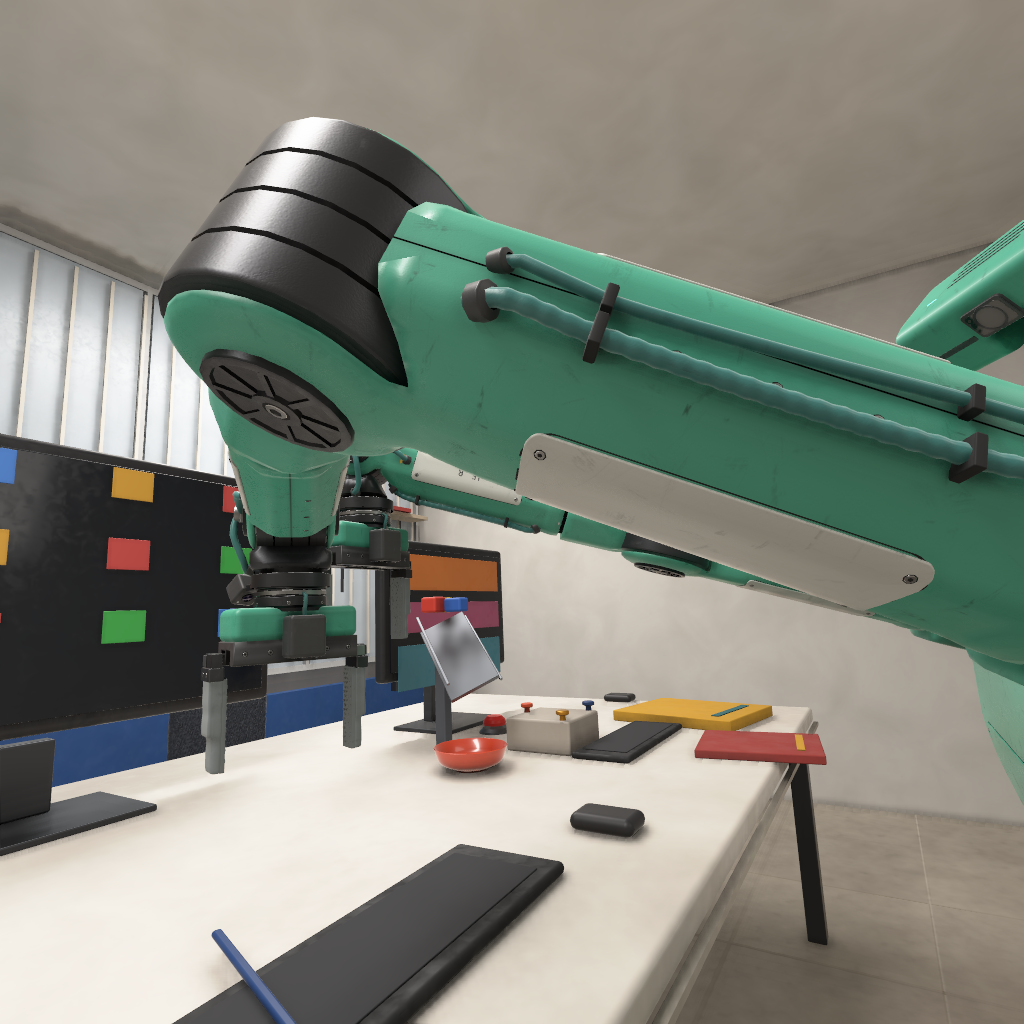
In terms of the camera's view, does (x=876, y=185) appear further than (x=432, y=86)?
Yes

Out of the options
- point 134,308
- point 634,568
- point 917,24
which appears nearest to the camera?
point 917,24

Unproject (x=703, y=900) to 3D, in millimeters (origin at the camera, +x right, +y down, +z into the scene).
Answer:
(266, 539, 834)

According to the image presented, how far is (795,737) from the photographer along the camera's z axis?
5.250 ft

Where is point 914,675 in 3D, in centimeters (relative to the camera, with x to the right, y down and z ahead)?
(218.5, 88.8, 326.6)

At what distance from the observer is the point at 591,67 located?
214.9 cm

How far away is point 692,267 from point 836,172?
85.4cm

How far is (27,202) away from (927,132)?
392.7 centimetres

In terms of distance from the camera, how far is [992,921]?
2.123 m

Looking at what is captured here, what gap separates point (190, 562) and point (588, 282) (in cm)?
155.1

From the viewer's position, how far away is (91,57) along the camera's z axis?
6.675 ft

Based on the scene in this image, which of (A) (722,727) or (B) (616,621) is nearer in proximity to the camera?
(A) (722,727)

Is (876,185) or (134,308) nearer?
(876,185)

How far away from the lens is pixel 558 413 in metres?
0.193

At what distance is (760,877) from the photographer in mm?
2536

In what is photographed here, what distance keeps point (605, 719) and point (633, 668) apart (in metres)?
2.054

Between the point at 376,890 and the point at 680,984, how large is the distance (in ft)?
1.380

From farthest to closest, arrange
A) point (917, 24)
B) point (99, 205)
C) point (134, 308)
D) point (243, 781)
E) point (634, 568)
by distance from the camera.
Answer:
1. point (634, 568)
2. point (134, 308)
3. point (99, 205)
4. point (917, 24)
5. point (243, 781)

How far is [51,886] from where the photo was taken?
916 mm

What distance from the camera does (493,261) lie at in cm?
19.0

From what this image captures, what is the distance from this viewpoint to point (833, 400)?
182mm

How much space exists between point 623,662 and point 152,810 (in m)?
3.256

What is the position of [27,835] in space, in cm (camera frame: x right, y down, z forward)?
(-89.3, 59.6, 110.9)
